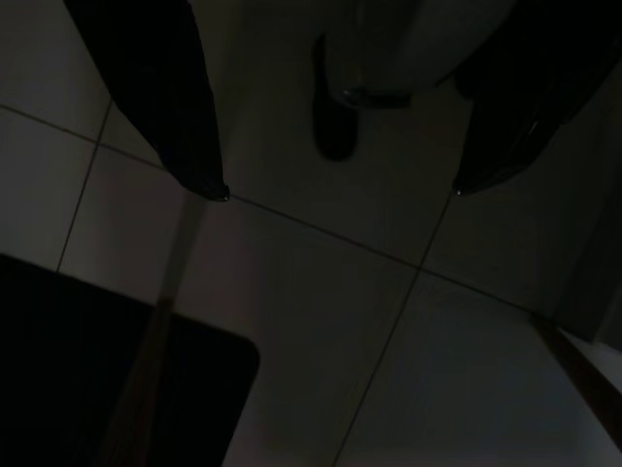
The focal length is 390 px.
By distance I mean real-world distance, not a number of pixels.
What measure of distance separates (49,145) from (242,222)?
1.168 feet

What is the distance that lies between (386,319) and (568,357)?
283 mm

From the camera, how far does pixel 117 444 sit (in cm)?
38.1

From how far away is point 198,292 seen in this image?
0.694m

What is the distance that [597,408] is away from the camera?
474 mm

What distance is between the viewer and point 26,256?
683 millimetres

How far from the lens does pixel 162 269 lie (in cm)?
68.7

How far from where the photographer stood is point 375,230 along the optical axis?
2.240 ft

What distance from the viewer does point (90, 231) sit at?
677 millimetres

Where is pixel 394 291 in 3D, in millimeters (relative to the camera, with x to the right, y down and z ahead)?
(151, 93, 700)

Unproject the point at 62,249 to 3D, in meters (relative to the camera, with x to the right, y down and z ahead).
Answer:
(-0.441, 0.017, 0.682)

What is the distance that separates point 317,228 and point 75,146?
1.441 feet

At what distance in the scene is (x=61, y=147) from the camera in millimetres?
658

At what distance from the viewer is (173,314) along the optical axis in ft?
2.278

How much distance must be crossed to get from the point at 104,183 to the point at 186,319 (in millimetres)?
278

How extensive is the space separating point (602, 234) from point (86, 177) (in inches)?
35.50

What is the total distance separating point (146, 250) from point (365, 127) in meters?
0.438

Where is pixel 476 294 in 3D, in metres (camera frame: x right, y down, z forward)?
(0.303, 0.099, 0.702)
